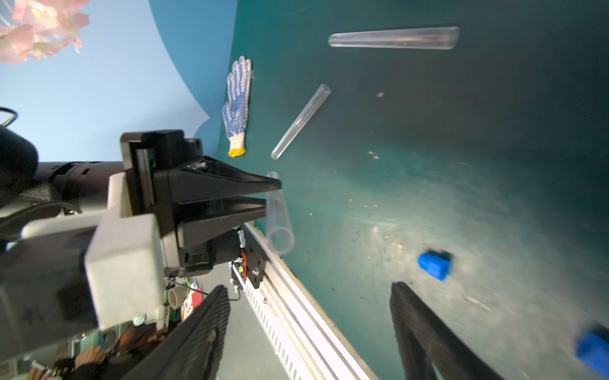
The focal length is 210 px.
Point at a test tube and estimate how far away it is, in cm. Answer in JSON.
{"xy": [322, 92], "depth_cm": 29.5}
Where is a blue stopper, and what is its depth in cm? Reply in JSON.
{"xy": [432, 264], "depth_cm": 17.5}
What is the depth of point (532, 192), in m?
0.141
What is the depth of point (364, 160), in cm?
24.0
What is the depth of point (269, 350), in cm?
36.9
